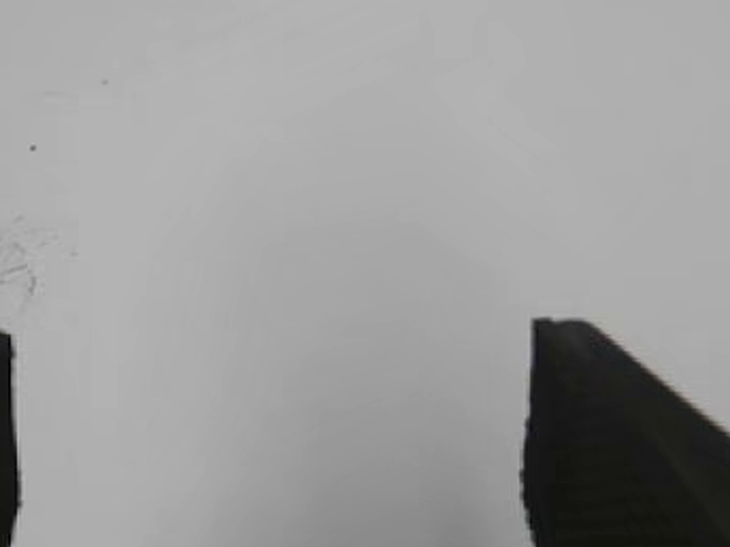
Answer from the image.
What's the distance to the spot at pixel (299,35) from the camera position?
0.475 meters from the camera.

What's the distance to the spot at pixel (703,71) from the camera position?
0.483 meters from the camera.

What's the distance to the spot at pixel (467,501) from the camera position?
0.369 meters from the camera.

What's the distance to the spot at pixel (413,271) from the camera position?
0.414 meters from the camera.

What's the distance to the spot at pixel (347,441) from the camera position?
0.375 meters from the camera.

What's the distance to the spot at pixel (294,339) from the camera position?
0.394 meters from the camera.

